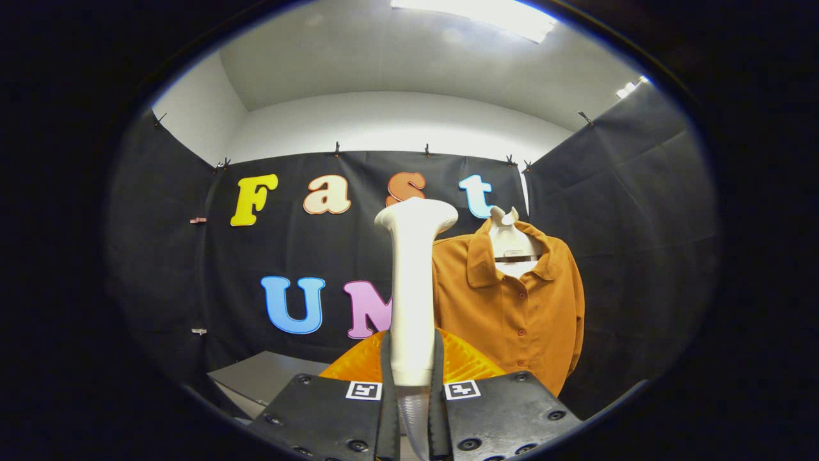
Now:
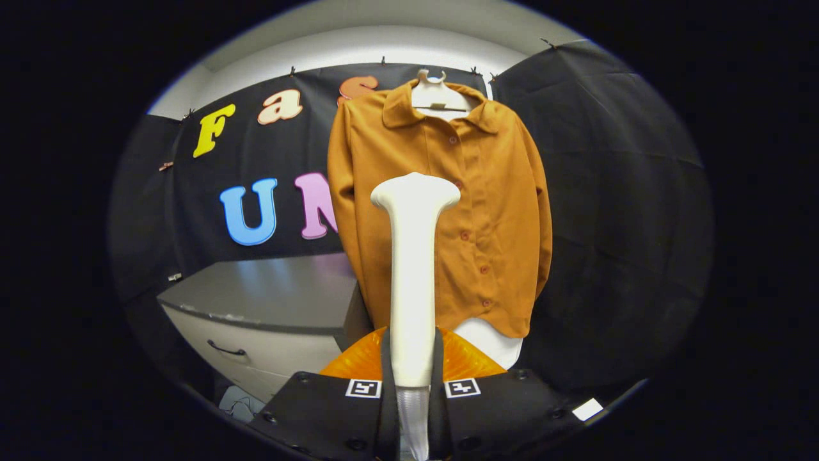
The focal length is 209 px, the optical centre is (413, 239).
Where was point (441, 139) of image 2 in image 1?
[513, 296]
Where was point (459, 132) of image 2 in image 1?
[527, 286]
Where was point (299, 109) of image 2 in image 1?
[348, 204]
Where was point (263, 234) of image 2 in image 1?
[307, 326]
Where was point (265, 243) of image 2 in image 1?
[309, 334]
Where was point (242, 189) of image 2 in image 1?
[286, 281]
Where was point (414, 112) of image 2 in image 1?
[496, 272]
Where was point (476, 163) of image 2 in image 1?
[536, 311]
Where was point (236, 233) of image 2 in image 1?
[278, 319]
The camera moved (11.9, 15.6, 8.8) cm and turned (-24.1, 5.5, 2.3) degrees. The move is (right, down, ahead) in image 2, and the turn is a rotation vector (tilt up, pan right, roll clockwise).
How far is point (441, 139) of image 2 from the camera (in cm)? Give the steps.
In image 1: (513, 296)
Lens distortion: too large to triangulate
Depth ~ 33.0 cm
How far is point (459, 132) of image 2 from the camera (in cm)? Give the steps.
In image 1: (527, 286)
Lens distortion: too large to triangulate
Depth ~ 33.1 cm
